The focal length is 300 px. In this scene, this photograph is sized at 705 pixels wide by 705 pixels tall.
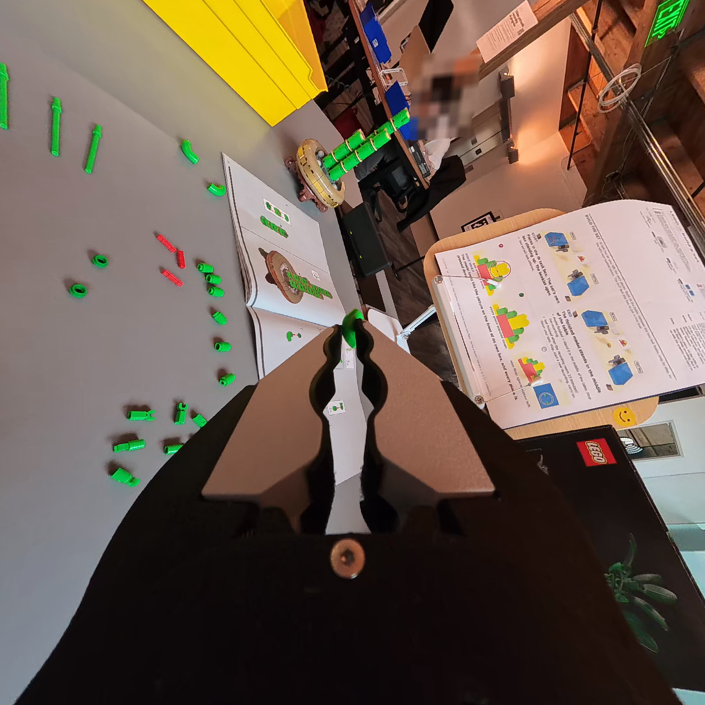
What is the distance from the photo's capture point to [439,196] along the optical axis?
8.832 feet

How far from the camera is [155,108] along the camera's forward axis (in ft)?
0.917

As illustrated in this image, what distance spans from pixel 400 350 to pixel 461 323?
0.370m

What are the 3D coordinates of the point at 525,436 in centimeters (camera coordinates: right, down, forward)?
(23.8, 11.6, 40.6)

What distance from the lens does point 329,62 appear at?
3.423 meters

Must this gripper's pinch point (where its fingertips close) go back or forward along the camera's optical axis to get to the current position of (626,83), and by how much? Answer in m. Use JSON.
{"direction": "forward", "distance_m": 3.191}

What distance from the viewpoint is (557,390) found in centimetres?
40.9

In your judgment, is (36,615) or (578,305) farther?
(578,305)

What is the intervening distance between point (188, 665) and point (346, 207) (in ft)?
2.260

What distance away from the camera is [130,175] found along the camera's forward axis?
0.235 metres

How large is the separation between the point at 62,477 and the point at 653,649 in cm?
42.1

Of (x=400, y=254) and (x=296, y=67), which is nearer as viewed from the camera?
(x=296, y=67)

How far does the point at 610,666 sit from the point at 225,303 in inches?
11.48

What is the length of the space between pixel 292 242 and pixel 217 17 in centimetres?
24.6

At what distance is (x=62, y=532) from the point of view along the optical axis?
143mm

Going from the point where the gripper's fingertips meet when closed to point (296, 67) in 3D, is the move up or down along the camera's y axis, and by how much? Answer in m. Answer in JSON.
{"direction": "up", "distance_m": 0.361}

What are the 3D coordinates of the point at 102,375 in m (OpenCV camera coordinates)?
(-0.150, 0.014, 0.177)

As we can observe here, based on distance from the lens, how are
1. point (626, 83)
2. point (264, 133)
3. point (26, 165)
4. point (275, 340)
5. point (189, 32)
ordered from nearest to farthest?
point (26, 165) → point (275, 340) → point (189, 32) → point (264, 133) → point (626, 83)

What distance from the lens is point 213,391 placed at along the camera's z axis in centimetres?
23.4

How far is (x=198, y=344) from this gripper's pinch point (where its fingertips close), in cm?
14.7

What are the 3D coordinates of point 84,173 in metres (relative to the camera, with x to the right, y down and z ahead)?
(-0.187, -0.124, 0.206)

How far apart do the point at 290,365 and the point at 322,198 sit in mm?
426

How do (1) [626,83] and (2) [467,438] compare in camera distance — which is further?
(1) [626,83]

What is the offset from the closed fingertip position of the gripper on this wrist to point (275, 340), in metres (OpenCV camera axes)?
(-0.077, 0.001, 0.151)

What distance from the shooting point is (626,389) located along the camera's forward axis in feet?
1.273

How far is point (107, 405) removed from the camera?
0.174 m

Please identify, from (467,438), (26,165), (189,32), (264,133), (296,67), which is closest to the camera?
(467,438)
